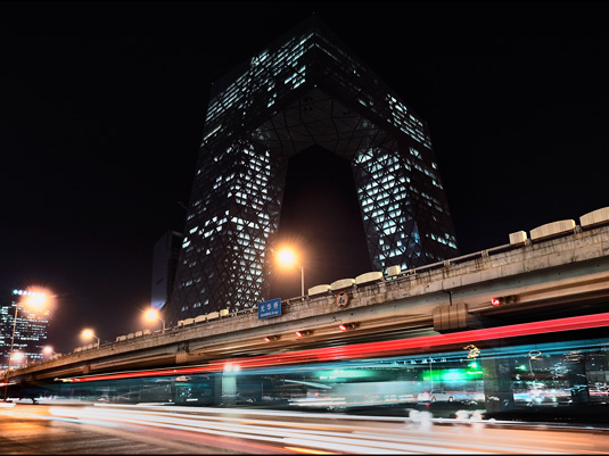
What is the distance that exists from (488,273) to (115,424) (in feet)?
60.0

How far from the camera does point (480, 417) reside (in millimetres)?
20646

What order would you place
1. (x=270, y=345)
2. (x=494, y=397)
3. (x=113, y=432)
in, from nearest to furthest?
(x=113, y=432)
(x=494, y=397)
(x=270, y=345)

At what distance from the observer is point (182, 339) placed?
4010 centimetres

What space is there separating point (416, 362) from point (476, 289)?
4780mm

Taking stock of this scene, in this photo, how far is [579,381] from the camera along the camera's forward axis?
83.9 feet

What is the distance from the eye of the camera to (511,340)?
2350 cm

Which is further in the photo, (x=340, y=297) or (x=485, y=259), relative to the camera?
(x=340, y=297)

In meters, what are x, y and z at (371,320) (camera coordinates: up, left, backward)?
(-5.45, -3.96, -25.86)

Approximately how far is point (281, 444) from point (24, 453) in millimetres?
6601

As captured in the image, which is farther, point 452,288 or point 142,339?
point 142,339

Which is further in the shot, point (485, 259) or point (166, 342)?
point (166, 342)

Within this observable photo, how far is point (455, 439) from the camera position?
42.4 ft

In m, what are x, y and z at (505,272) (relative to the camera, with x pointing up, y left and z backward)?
(-2.04, -9.20, -20.04)

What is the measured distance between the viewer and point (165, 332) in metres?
43.4

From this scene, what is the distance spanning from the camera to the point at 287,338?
3143 centimetres

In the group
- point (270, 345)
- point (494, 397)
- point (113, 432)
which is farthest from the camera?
point (270, 345)

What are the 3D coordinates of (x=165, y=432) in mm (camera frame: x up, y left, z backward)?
(-7428, 5028, -15864)

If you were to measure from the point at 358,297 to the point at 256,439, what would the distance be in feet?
44.6

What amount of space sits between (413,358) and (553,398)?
58.8ft

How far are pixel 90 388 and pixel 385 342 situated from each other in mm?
40584

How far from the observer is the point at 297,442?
1286 centimetres

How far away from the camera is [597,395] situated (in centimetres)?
3066
